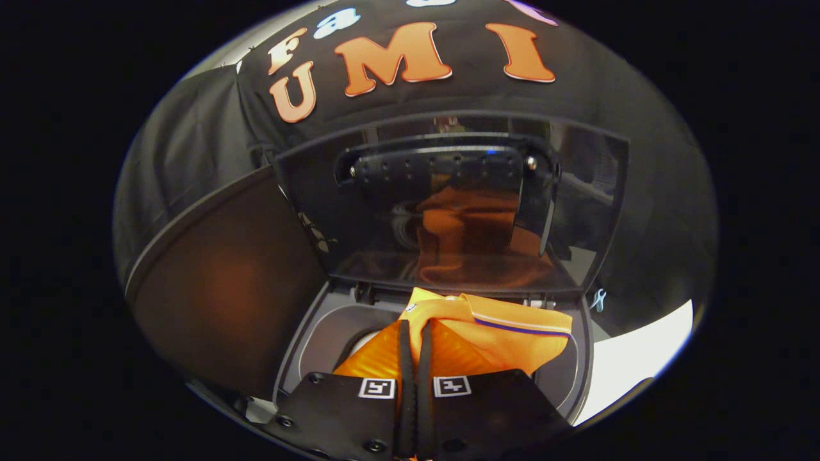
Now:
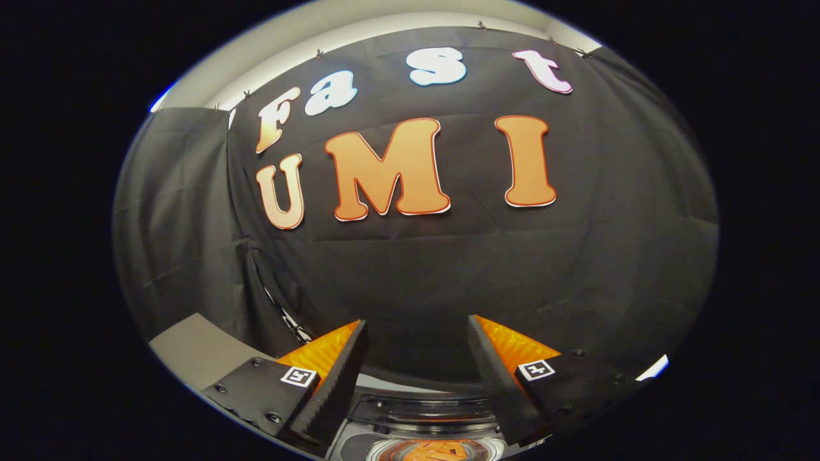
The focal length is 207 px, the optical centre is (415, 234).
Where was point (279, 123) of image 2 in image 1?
[289, 50]
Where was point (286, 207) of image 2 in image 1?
[298, 102]
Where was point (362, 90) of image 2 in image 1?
[364, 15]
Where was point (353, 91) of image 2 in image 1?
[357, 17]
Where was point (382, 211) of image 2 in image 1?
[388, 82]
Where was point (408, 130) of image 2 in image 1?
[408, 29]
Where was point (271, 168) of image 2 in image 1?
[284, 78]
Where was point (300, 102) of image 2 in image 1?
[308, 34]
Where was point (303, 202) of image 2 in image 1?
[315, 92]
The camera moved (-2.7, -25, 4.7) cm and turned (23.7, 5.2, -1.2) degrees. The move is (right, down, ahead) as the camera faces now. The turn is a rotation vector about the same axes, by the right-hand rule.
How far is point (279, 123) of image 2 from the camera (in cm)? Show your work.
In image 1: (289, 50)
Lens distortion: too large to triangulate
Estimated depth: about 63.0 cm
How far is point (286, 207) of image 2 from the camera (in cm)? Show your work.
In image 1: (298, 102)
Lens distortion: too large to triangulate
Estimated depth: about 70.4 cm
